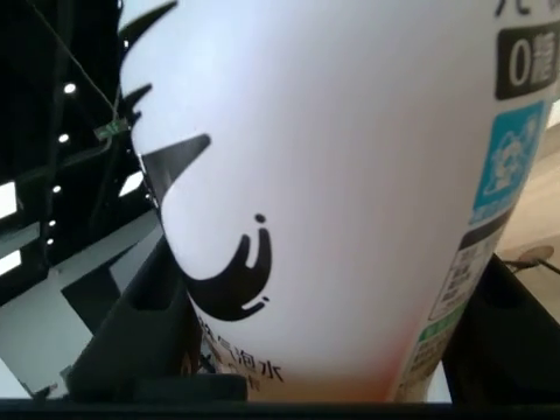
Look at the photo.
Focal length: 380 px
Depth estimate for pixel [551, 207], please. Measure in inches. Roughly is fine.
Roughly 19 in.
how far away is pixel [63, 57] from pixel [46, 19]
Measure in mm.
Roughly 356 mm.
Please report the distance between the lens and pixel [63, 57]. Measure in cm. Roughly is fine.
Roughly 325 cm.
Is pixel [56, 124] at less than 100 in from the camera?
Nope.
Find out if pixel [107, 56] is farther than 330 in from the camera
Nope.
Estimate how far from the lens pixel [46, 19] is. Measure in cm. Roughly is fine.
Roughly 295 cm.
